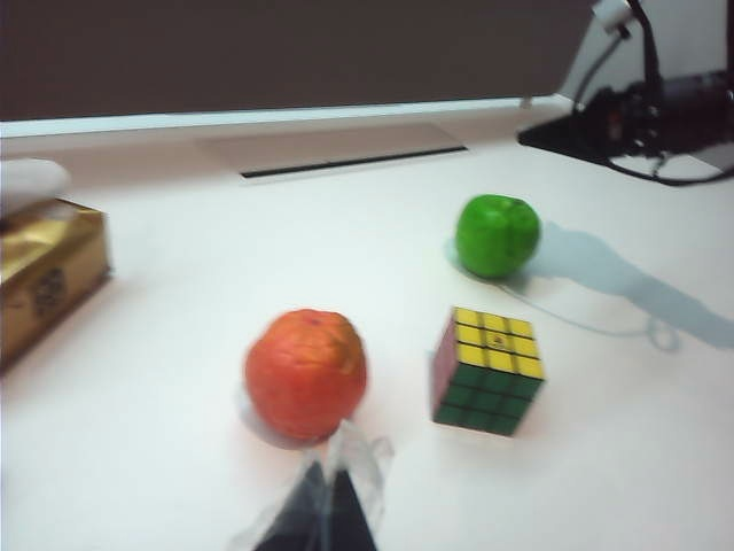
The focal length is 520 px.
Starting at the middle of the photo, does the path to the cube @ (487, 367) head away from or towards the right border?
Answer: Towards
A list of the two items meant to run from left to right was accidentally written right to left. Which item heads that mistaken list, the cube @ (487, 367) or the fruit @ (304, 372)?
Answer: The cube
